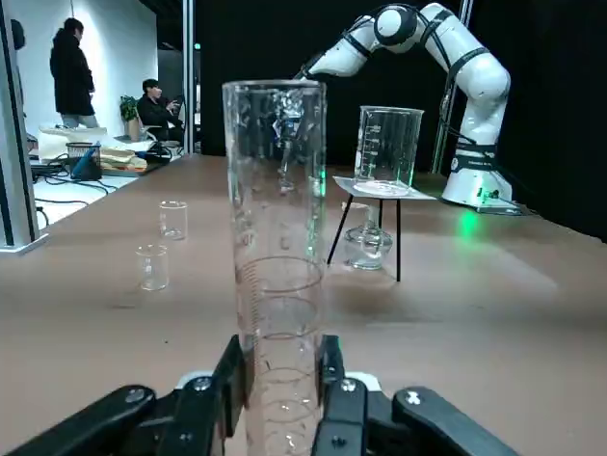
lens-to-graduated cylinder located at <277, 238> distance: 116mm.
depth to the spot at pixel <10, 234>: 539mm.
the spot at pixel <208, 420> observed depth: 88mm.
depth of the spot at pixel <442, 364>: 375mm.
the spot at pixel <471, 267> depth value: 637mm.
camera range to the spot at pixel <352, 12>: 1517mm.
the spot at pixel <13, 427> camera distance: 266mm.
